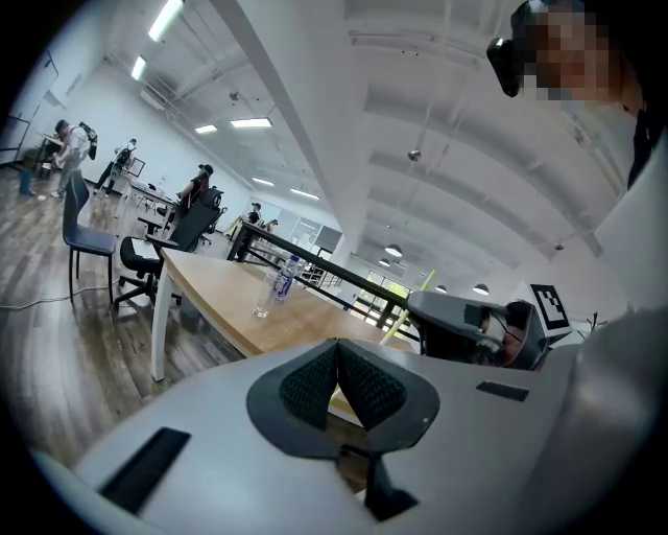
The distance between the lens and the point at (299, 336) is 464 millimetres.
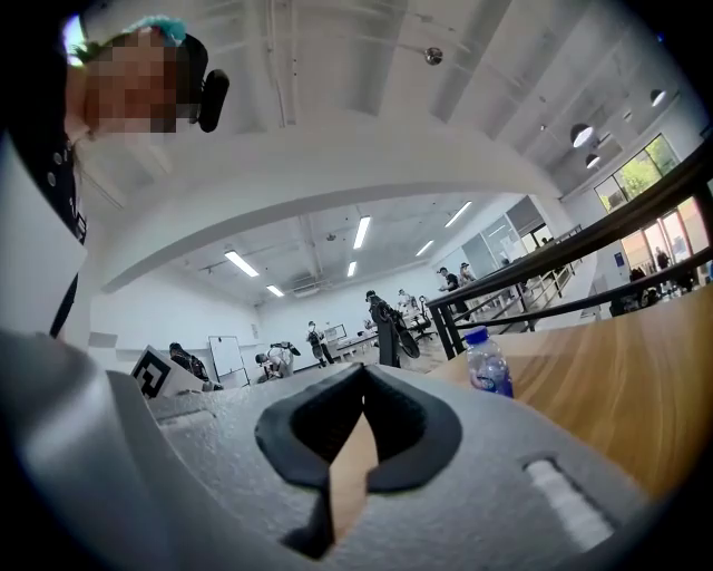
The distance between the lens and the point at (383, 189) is 1562 millimetres.
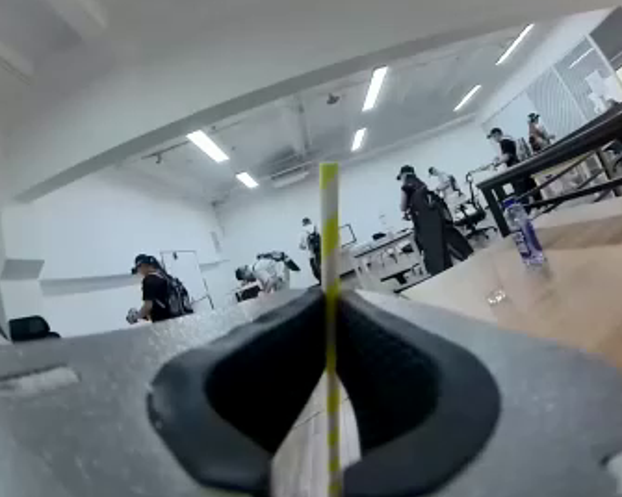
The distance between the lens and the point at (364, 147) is 5664 millimetres.
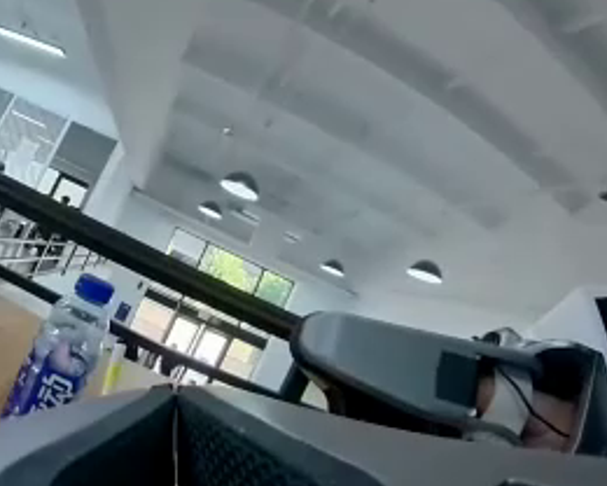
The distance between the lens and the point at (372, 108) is 4336 millimetres.
